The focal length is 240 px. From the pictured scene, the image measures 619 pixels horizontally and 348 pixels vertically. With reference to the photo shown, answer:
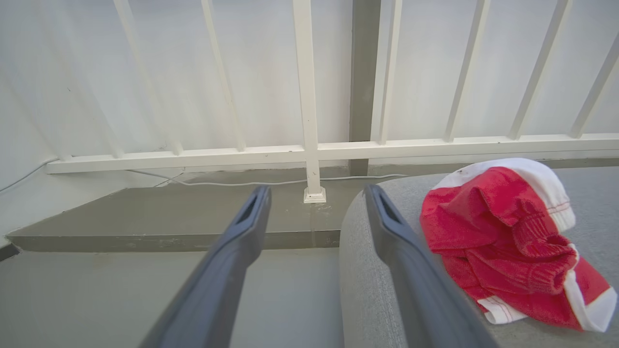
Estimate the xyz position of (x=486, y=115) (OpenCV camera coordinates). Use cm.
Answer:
(66.7, -21.8, 86.6)

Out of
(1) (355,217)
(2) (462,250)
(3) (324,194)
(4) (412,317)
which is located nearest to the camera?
(4) (412,317)

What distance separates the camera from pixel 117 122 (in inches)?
35.15

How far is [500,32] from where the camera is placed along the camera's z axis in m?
0.716

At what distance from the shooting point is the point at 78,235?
2.350ft

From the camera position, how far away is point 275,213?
73.7cm

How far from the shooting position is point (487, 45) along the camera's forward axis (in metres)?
0.735

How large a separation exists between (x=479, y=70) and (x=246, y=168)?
0.922m

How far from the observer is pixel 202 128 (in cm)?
93.7

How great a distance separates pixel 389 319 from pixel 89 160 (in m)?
0.945

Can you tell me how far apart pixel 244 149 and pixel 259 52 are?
0.342m

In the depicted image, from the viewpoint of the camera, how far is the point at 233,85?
2.754ft

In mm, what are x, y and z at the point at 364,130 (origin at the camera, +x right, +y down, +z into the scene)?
(203, -155, 852)

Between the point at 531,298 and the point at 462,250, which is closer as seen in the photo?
the point at 531,298

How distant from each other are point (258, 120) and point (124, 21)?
47.7 centimetres

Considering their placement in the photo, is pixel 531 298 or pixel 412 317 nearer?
pixel 412 317

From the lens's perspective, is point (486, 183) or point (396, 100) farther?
point (396, 100)

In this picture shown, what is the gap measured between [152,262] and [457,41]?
46.05 inches

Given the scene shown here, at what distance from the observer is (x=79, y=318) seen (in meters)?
0.568

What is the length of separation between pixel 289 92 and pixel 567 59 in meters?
0.863

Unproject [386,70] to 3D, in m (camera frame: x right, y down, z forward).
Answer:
(0.196, -0.259, 0.590)

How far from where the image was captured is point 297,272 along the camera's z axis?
0.643 metres

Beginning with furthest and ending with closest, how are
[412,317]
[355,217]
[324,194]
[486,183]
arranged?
1. [324,194]
2. [355,217]
3. [486,183]
4. [412,317]
